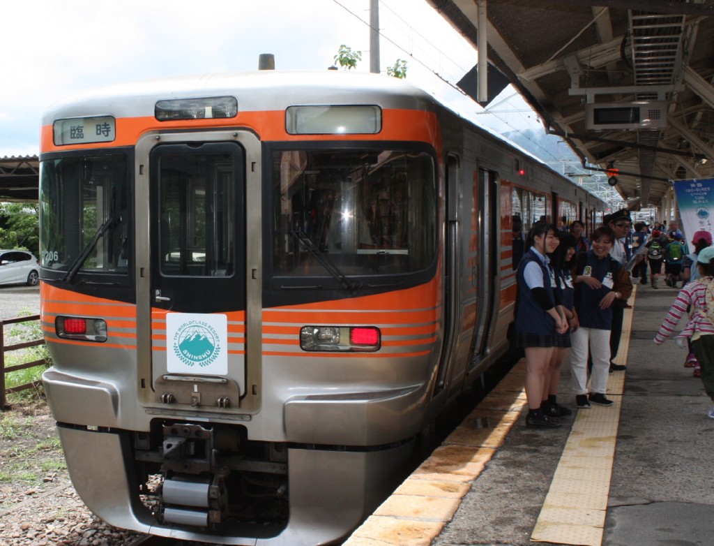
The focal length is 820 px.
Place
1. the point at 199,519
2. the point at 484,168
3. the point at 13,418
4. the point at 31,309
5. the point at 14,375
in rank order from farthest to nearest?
1. the point at 31,309
2. the point at 14,375
3. the point at 13,418
4. the point at 484,168
5. the point at 199,519

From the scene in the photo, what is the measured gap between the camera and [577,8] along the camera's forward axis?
11047 mm

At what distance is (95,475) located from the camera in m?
5.13

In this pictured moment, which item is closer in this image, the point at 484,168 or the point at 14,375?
the point at 484,168

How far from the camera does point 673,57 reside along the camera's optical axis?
470 inches

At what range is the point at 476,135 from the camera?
20.7 ft

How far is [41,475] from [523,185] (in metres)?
5.42

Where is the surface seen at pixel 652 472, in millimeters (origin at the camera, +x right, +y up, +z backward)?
(1795, -1210, -4980)

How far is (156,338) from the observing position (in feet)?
16.2

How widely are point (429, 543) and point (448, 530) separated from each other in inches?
8.4

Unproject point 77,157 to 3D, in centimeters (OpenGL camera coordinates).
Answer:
(-175, 72, -512)

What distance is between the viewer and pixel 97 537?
5.54 m

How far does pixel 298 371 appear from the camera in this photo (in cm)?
474

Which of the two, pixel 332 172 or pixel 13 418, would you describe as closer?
pixel 332 172

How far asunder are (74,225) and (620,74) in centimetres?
1249

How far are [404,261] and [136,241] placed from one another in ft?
5.36

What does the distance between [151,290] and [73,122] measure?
3.94 feet

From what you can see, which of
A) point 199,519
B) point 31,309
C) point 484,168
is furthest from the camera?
point 31,309

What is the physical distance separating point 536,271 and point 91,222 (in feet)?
10.1

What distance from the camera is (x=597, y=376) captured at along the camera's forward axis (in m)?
6.96

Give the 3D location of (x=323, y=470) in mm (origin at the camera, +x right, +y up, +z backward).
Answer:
(-196, -1139, -4738)

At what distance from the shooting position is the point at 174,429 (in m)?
4.79
